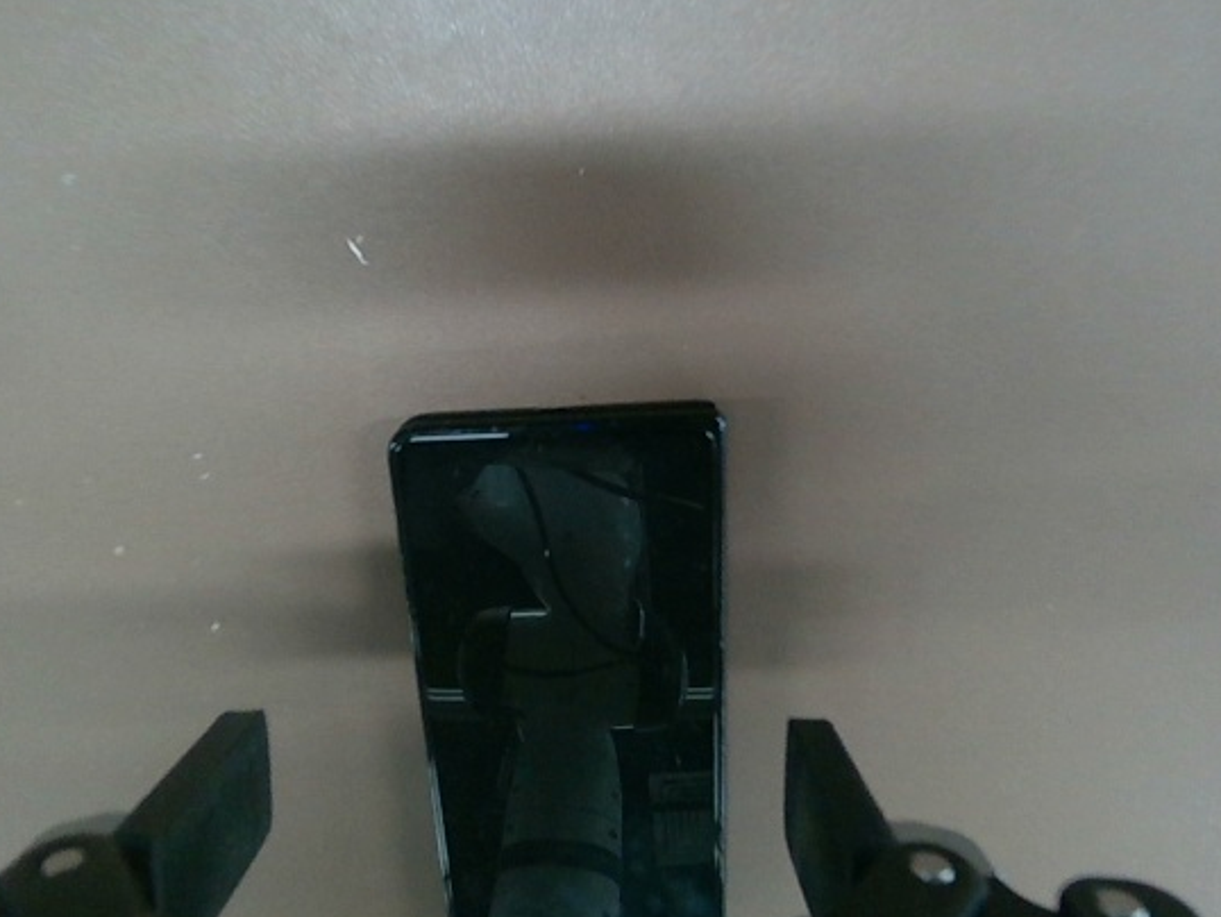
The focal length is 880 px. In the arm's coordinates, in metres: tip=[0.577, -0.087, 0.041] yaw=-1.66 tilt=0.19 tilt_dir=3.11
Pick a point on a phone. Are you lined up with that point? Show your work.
Phone: at (559, 529)
Spot straight below the gripper: (542, 638)
Gap right in the image ≈ 0.005 m
Gap up in the image ≈ 0.027 m
Image right, in the arm's axes = (cos(yaw), sin(yaw)) = (cos(-1.66), sin(-1.66)) = (-0.089, -0.996)
Image up, in the arm's axes = (-sin(yaw), cos(yaw)) = (0.996, -0.089)
Move = gap right × image right + gap up × image up = 0.005 × (-0.089, -0.996) + 0.027 × (0.996, -0.089) = (0.026, -0.007) m
Target = tip + move = (0.577, -0.087) + (0.026, -0.007) = (0.603, -0.094) m
Length of the move = √(0.026² + (-0.007)²) = 0.027 m
Lined up (within 0.02 m)? 0.027 ≥ 0.02, so no
